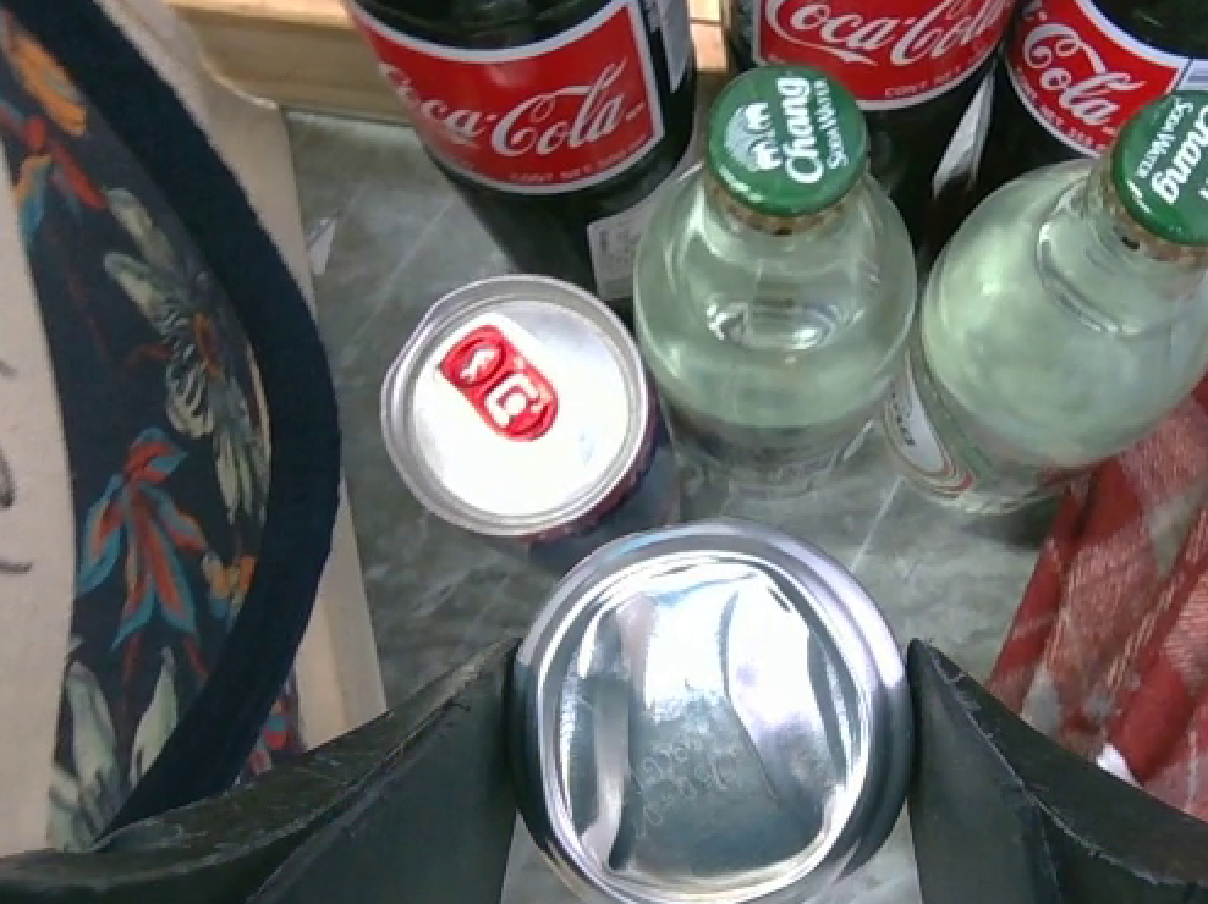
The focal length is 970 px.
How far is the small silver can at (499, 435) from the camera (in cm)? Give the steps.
True size ≈ 5.1 cm
Opposite edges: (404, 480), (643, 368)
Size in the image = √((643 − 404)² + (480 − 368)²) = 264 px
Distance from the camera = focal length × true size ÷ size in the image = 970 × 5.1 ÷ 264 = 18.7 cm
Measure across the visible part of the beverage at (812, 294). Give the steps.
True size ≈ 6.0 cm
Opposite edges: (656, 213), (903, 342)
Size in the image = √((903 − 656)² + (342 − 213)²) = 279 px
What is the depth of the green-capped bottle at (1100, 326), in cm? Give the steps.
True size ≈ 5.9 cm
Opposite edges: (1013, 184), (1158, 422)
Size in the image = √((1158 − 1013)² + (422 − 184)²) = 279 px
Distance from the camera = focal length × true size ÷ size in the image = 970 × 5.9 ÷ 279 = 20.5 cm
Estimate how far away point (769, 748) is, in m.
0.121
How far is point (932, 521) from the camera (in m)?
0.317
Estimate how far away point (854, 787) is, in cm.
12.1
